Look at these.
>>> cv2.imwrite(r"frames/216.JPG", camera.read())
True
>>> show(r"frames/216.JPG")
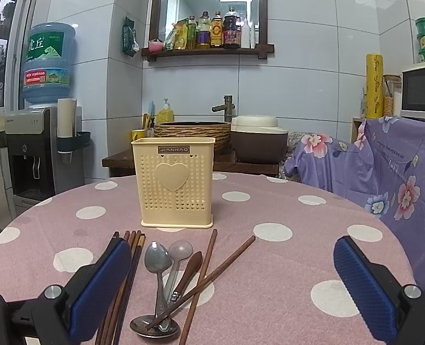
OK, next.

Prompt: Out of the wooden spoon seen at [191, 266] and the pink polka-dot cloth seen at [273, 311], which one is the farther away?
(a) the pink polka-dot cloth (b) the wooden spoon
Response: (b)

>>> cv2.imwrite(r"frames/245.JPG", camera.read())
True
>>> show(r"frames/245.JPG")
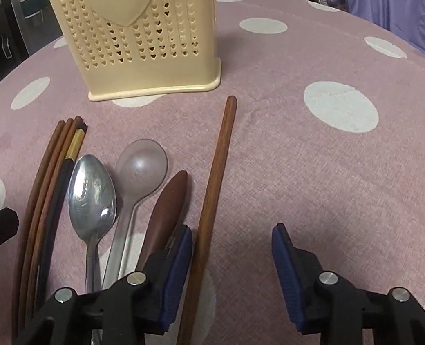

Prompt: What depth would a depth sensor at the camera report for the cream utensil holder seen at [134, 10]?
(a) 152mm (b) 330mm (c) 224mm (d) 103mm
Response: (a)

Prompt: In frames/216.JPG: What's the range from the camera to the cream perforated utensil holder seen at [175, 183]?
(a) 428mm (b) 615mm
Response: (a)

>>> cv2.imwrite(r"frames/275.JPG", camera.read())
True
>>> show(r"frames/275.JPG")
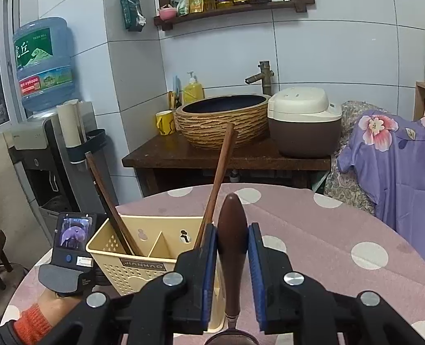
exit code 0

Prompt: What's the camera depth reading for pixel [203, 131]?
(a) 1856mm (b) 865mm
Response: (b)

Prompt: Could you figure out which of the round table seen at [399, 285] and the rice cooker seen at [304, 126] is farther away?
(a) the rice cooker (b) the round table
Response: (a)

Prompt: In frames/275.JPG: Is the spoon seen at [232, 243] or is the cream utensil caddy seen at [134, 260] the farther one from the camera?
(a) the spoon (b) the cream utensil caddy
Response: (b)

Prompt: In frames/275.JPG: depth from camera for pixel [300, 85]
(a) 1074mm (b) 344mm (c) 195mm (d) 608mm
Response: (a)

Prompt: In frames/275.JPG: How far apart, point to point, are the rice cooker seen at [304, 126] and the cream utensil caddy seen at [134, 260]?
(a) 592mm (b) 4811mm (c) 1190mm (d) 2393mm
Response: (a)

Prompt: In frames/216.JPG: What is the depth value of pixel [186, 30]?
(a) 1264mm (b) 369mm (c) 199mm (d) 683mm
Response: (a)

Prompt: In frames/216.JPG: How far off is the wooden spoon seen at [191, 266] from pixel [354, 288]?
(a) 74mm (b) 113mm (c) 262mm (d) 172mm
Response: (c)

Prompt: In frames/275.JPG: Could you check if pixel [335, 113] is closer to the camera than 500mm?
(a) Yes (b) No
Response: (b)

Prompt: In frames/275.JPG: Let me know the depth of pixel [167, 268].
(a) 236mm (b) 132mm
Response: (a)

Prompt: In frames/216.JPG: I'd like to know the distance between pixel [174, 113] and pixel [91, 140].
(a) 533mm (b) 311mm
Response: (a)

